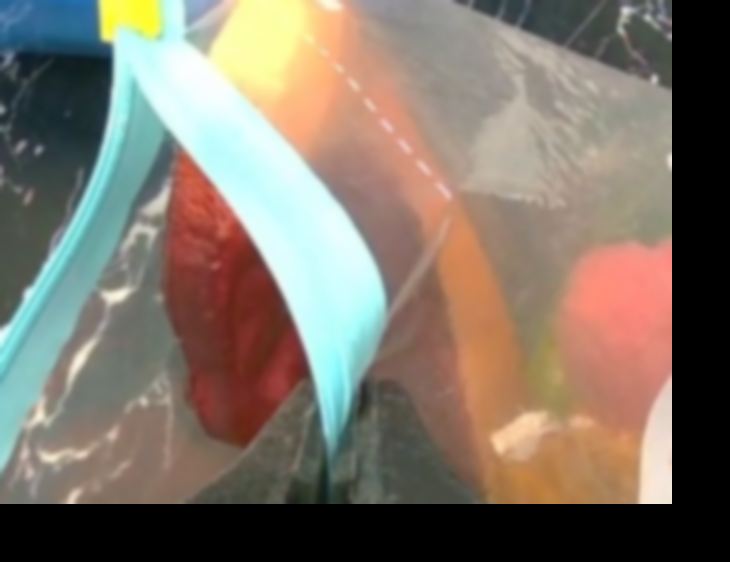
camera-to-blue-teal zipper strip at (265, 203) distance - 14 cm.
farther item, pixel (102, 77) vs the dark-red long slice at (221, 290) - Pixel (102, 77).
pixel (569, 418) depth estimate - 19 cm.
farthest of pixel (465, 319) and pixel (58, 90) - Pixel (58, 90).
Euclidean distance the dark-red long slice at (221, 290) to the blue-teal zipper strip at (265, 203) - 6 cm.
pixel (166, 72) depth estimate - 16 cm.
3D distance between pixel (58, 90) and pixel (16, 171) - 4 cm.
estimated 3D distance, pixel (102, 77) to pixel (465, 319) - 38 cm.
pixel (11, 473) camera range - 22 cm.
